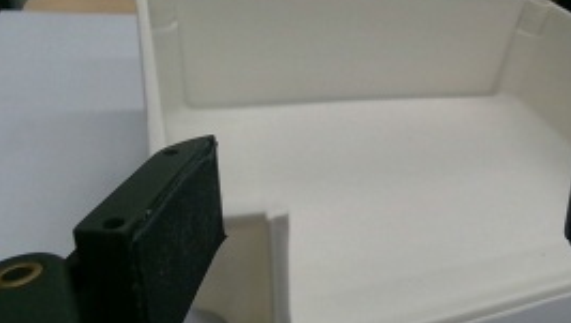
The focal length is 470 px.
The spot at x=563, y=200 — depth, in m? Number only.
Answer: 0.27
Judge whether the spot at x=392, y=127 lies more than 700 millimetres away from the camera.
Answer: no
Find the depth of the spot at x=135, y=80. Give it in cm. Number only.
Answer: 34
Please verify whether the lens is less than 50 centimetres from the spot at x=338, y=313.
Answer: yes
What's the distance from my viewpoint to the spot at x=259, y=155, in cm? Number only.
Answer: 28
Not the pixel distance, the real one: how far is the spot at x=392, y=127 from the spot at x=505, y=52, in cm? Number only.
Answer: 12
